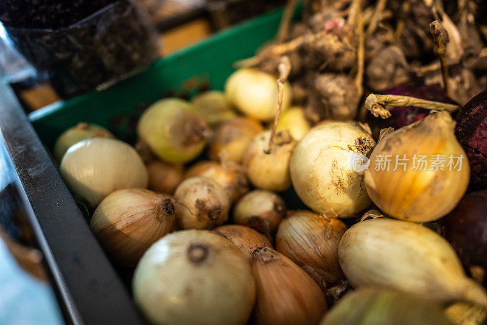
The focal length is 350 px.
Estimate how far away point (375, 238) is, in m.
0.252
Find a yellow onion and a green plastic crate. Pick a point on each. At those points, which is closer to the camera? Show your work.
Yellow onion: pixel (384, 310), depth ≈ 19.8 cm
Green plastic crate: pixel (159, 82), depth ≈ 48.2 cm
Compare the depths: 19.8 < 48.2
Answer: yellow onion
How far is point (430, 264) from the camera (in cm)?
22.8
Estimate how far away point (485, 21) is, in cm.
42.6
